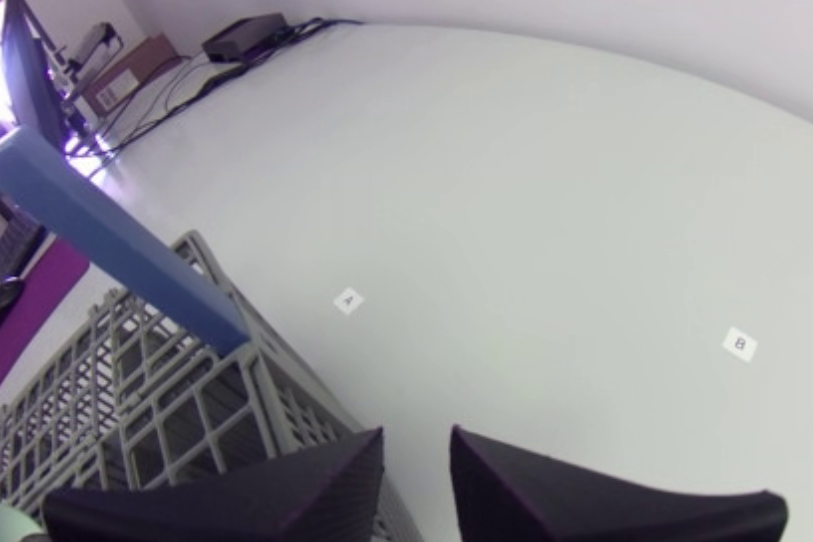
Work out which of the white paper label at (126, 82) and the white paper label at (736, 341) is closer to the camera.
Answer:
the white paper label at (736, 341)
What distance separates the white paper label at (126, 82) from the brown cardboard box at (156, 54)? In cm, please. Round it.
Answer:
19 centimetres
